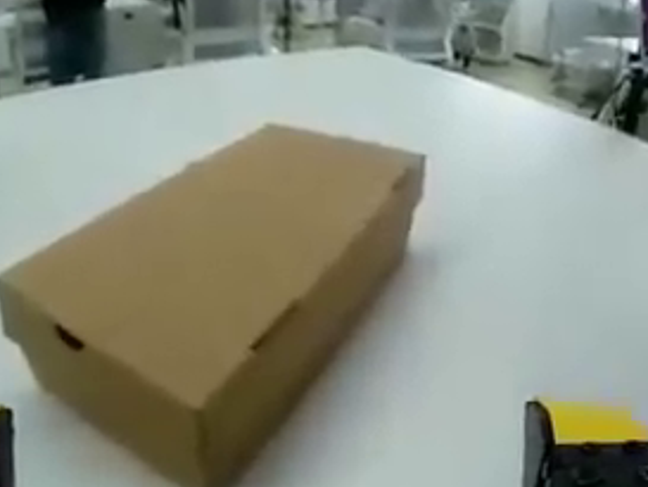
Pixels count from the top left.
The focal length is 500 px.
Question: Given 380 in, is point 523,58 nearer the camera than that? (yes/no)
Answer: Yes.

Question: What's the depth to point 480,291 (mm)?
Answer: 405 mm.

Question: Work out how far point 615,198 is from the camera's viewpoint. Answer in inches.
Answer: 22.0 in.

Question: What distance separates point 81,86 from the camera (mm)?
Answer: 929 mm.

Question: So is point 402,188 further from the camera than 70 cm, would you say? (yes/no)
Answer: No.

